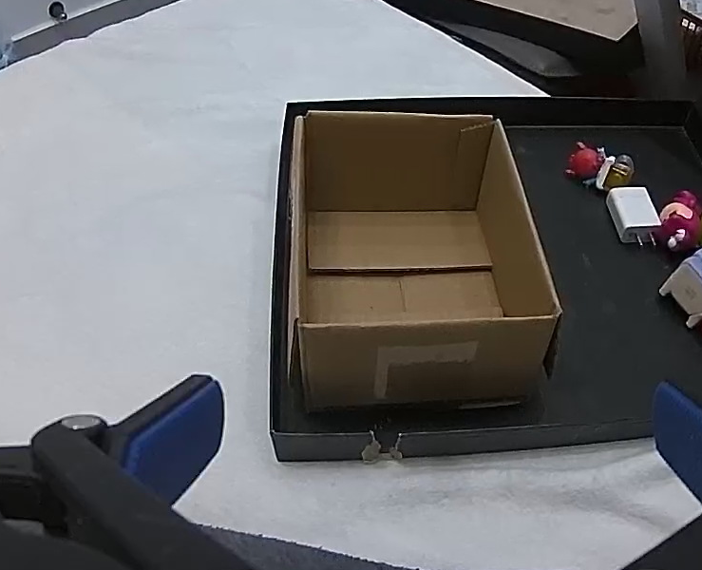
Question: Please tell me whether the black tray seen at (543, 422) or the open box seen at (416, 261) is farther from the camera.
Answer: the open box

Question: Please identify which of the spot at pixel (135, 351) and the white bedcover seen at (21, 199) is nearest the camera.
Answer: the spot at pixel (135, 351)

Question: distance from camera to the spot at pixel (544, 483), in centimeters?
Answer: 42.0 centimeters

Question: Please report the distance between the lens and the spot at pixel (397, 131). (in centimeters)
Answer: 53.1 centimeters

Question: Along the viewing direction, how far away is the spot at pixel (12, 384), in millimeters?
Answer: 474 millimeters

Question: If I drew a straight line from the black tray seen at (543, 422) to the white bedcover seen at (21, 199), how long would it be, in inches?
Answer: 19.3 inches

